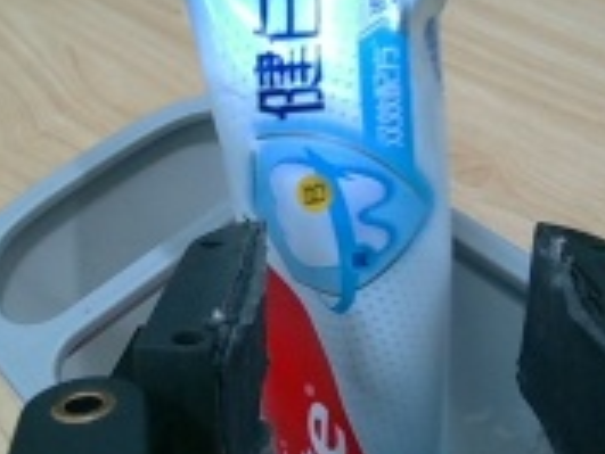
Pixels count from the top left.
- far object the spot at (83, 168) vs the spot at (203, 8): spot at (83, 168)
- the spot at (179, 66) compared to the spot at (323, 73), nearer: spot at (323, 73)
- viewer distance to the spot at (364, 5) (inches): 4.2
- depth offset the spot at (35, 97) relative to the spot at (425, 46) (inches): 10.4
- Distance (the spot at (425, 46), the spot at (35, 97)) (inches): 12.0
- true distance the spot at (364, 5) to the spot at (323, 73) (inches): 0.4
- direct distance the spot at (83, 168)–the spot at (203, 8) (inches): 2.3
